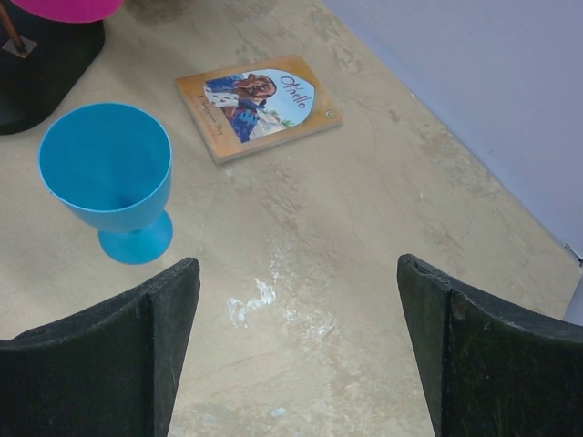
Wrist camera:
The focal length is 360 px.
In this image, the depth of the spot at pixel (x=421, y=70) is roughly 58.7 centimeters.
Of the spot at pixel (x=162, y=306) and the spot at pixel (x=36, y=315), the one sitting further away is the spot at pixel (x=36, y=315).
From where the picture was taken, the spot at pixel (x=459, y=138) is about 60.4 centimeters away.
The real-world distance between the spot at pixel (x=459, y=138) and the spot at pixel (x=199, y=95) is approximately 42.7 centimeters.
Of the spot at pixel (x=533, y=161) and the spot at pixel (x=132, y=400), the shallower in depth is the spot at pixel (x=132, y=400).
The depth of the spot at pixel (x=199, y=95) is 46.2 centimeters.
